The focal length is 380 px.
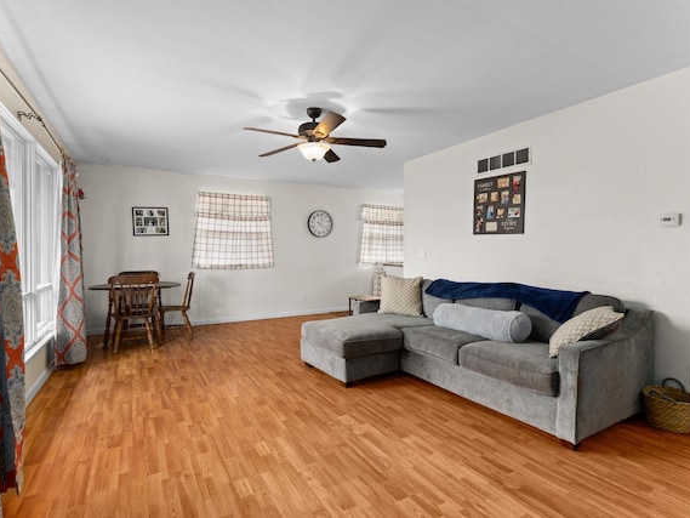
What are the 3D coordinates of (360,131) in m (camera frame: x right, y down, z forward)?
(0.16, -1.27, 3.75)

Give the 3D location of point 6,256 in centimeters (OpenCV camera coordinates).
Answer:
(-155, -1, 173)

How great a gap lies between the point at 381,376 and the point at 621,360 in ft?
6.06

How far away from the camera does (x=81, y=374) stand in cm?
357

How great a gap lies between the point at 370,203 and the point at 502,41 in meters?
5.19

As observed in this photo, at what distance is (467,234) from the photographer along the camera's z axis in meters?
4.14

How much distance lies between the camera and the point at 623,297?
2.85 m

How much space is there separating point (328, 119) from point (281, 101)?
1.56ft

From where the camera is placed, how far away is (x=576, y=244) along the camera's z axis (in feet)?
10.3

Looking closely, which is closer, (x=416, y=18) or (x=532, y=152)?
(x=416, y=18)

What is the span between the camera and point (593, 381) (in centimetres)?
224

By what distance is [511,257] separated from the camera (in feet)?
12.1

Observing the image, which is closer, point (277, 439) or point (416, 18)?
point (416, 18)

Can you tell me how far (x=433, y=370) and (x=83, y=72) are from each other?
3381 millimetres

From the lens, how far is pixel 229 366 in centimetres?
378

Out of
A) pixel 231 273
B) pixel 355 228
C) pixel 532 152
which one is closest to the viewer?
pixel 532 152

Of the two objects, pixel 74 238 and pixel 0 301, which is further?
pixel 74 238

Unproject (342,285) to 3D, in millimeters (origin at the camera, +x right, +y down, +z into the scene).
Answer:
(-45, 504, 7106)

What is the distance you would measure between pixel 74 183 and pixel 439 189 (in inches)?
162

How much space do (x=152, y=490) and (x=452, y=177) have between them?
12.7ft

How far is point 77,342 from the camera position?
3788 mm

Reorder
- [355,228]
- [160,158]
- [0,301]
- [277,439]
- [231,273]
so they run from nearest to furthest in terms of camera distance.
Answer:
1. [0,301]
2. [277,439]
3. [160,158]
4. [231,273]
5. [355,228]

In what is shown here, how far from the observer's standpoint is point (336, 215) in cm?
698
